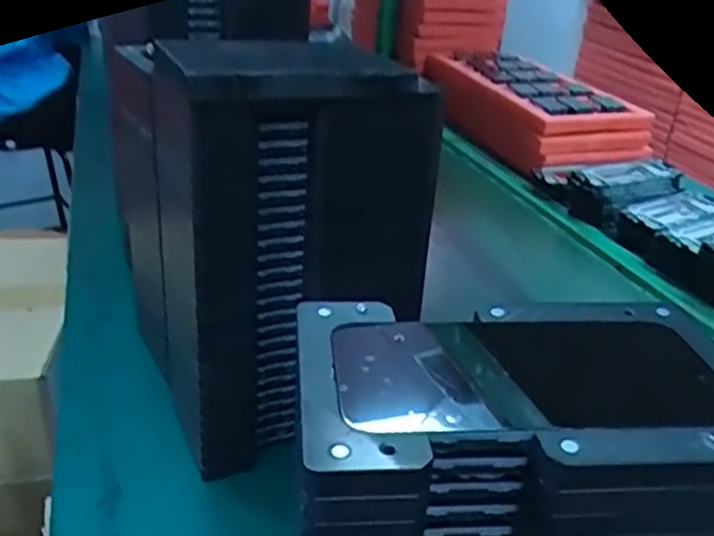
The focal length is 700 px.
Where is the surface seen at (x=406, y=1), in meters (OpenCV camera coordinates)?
(0.126, -0.679, 1.789)

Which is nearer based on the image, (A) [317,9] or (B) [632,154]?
(B) [632,154]

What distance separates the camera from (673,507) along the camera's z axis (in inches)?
10.18

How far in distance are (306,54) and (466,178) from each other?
0.88m

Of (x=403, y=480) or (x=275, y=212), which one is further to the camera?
(x=275, y=212)

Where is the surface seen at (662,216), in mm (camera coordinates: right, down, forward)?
(444, -74, 1020)

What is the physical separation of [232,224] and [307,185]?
6.3 cm

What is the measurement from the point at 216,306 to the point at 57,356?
349 mm

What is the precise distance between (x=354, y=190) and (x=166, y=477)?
0.27 meters

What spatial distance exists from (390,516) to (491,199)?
1.08 metres

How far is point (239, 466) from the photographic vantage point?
559mm

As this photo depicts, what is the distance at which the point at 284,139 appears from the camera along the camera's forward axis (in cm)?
47.3

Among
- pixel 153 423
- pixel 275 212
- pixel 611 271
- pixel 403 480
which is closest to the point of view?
pixel 403 480

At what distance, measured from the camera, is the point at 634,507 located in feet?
0.84

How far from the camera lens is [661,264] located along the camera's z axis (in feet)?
3.33

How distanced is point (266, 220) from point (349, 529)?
0.939 feet

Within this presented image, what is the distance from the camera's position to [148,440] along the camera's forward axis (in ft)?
1.89

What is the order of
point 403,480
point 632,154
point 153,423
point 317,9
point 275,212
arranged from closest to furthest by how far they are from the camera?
point 403,480 → point 275,212 → point 153,423 → point 632,154 → point 317,9

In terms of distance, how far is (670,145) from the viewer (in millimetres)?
2586

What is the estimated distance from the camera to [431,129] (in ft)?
1.69

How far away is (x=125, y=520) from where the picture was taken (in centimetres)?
51.5

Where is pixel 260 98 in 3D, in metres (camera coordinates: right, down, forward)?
(-0.059, -0.104, 0.432)

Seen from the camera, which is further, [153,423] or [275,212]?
[153,423]
